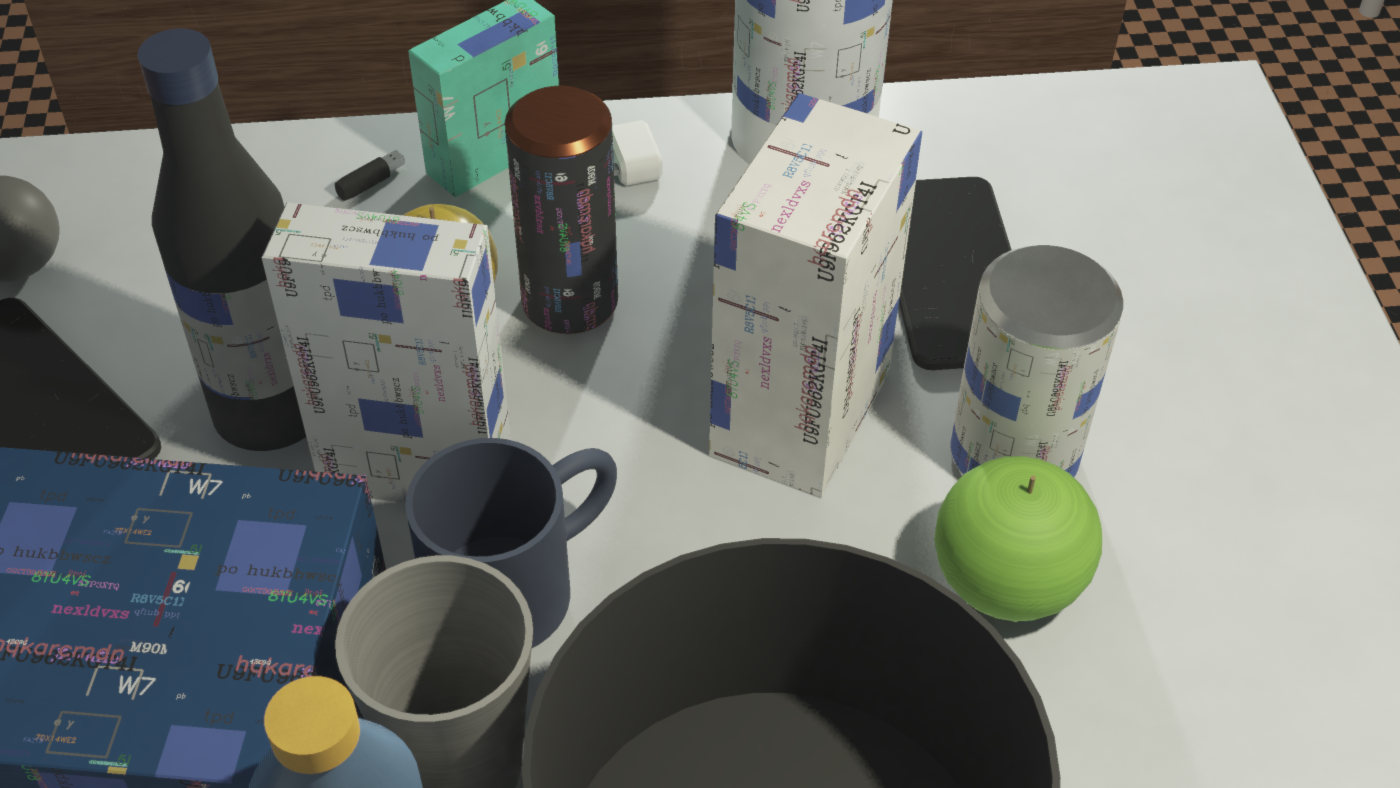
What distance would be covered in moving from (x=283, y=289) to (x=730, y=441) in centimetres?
23.7

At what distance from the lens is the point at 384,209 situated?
3.312 ft

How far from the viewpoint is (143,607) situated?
716 mm

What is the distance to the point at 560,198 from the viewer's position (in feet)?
2.85

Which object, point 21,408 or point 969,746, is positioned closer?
point 969,746

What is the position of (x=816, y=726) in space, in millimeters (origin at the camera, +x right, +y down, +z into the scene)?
(52, 149, 786)

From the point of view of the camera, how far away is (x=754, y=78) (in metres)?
0.99

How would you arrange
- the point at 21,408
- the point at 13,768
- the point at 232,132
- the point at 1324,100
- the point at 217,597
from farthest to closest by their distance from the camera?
the point at 1324,100 > the point at 21,408 > the point at 232,132 > the point at 217,597 > the point at 13,768

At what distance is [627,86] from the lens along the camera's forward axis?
1385mm

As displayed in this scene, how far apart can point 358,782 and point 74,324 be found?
0.45 m

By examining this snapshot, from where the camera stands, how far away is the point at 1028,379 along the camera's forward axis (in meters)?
0.80

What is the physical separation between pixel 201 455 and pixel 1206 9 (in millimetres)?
1921

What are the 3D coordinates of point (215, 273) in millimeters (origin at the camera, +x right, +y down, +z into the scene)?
(-220, -55, 795)

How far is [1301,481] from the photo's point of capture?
0.89 metres

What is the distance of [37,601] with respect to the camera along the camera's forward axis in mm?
718

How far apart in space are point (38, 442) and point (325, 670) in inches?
10.23

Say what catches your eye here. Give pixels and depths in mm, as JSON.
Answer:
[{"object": "mug", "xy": [507, 513], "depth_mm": 838}]

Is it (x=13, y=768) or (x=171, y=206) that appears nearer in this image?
(x=13, y=768)
